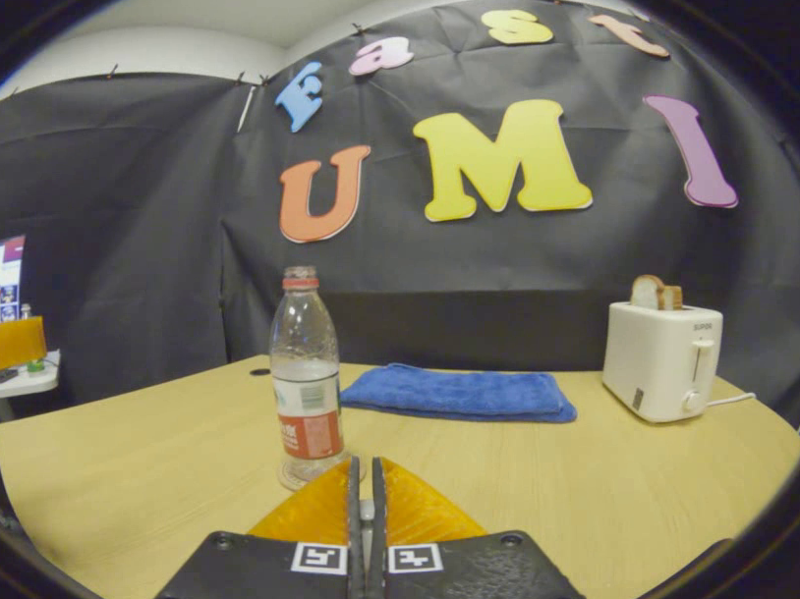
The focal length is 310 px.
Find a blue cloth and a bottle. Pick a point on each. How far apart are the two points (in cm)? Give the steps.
Blue cloth: at (399, 388), depth ~ 48.2 cm
Bottle: at (303, 351), depth ~ 24.3 cm
Offset across the image ~ 13.4 cm
Depth offset = 48.2 - 24.3 = 23.9 cm
Distance = sqrt(offset across the image**2 + depth offset**2) = sqrt(13.4**2 + 23.9**2) = 27.4 cm
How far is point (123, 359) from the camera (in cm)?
79.7
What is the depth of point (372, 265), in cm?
73.8
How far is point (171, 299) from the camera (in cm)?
92.2
